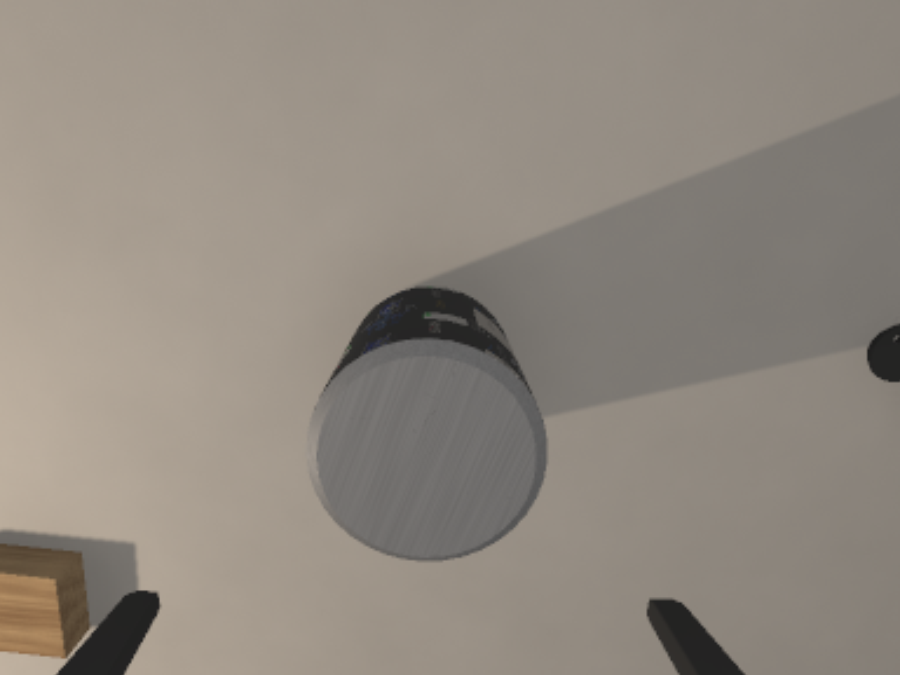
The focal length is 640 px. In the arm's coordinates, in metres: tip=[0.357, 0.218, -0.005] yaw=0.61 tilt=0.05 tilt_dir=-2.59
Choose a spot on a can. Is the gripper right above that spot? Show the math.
Can: at (427, 430)
Where the gripper would land: (416, 429)
Error right in the image ≈ 0.003 m
Error up in the image ≈ -0.001 m
Image right, in the arm's axes = (cos(yaw), sin(yaw)) = (cos(0.61), sin(0.61)) = (0.820, 0.573)
Image up, in the arm's axes = (-sin(yaw), cos(yaw)) = (-0.573, 0.820)
Move = error right × image right + error up × image up = 0.003 × (0.820, 0.573) + (-0.001) × (-0.573, 0.820) = (0.003, 0.001) m
Target = tip + move = (0.357, 0.218) + (0.003, 0.001) = (0.360, 0.219) m
Length of the move = √(0.003² + 0.001²) = 0.003 m
Lined up (within 0.02 m)? 0.003 < 0.02, so yes
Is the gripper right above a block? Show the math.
Block: at (10, 598)
Where the gripper would land: (416, 429)
Error right in the image ≈ -0.207 m
Error up in the image ≈ -0.131 m
Image right, in the arm's axes = (cos(yaw), sin(yaw)) = (cos(0.61), sin(0.61)) = (0.820, 0.573)
Image up, in the arm's axes = (-sin(yaw), cos(yaw)) = (-0.573, 0.820)
Move = error right × image right + error up × image up = -0.207 × (0.820, 0.573) + (-0.131) × (-0.573, 0.820) = (-0.095, -0.226) m
Target = tip + move = (0.357, 0.218) + (-0.095, -0.226) = (0.262, -0.008) m
Length of the move = √((-0.095)² + (-0.226)²) = 0.245 m
Lined up (within 0.02 m)? 0.245 ≥ 0.02, so no
